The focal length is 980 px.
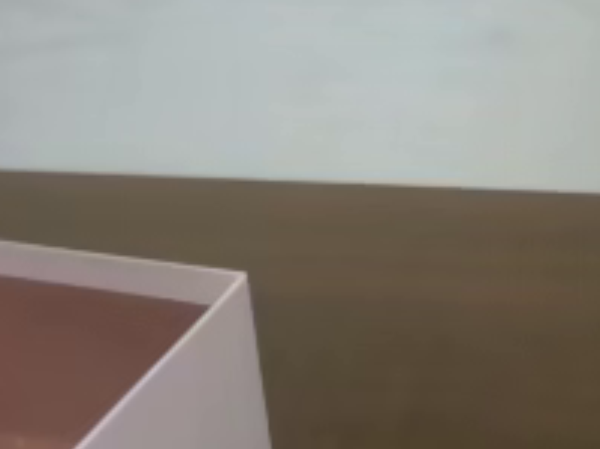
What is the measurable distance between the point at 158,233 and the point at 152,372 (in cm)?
31.6

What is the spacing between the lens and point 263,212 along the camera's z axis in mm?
622

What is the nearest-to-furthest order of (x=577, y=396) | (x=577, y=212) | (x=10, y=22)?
(x=577, y=396)
(x=577, y=212)
(x=10, y=22)

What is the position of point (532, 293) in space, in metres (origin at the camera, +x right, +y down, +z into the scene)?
(0.122, 0.036, 0.500)

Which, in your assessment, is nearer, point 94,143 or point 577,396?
point 577,396

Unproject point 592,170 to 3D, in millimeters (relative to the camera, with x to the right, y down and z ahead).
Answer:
(186, -35, 603)

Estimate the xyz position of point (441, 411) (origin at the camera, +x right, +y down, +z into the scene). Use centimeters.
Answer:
(6.1, 8.0, 41.3)

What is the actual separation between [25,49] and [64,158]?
0.075 m

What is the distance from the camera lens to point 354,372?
0.447 meters

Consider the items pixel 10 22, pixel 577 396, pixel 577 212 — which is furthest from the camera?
pixel 10 22

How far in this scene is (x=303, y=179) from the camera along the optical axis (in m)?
0.663

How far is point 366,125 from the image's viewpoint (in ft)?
2.079

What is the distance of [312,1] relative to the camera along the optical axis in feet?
2.005

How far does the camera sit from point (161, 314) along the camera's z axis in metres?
0.362

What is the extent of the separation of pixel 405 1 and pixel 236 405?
0.327m

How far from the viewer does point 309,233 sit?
1.932 ft

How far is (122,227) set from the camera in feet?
2.033

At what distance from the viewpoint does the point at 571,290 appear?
50.0 centimetres

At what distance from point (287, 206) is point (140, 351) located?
266mm

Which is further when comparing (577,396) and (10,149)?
(10,149)

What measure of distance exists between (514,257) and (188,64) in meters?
0.250

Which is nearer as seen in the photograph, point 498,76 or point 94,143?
point 498,76

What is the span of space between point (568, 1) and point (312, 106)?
17.4 centimetres
